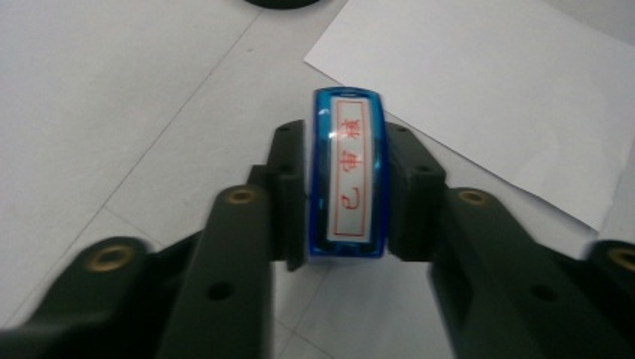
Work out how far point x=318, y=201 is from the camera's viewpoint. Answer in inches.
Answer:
approx. 3.8 inches
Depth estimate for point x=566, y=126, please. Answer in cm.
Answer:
approx. 15.0 centimeters
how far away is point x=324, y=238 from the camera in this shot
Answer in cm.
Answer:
approx. 9.8 centimeters
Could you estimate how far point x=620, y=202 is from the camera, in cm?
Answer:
approx. 14.1 centimeters
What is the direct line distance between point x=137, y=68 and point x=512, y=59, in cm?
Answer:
approx. 18.0 centimeters
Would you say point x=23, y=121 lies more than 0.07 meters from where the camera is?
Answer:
yes
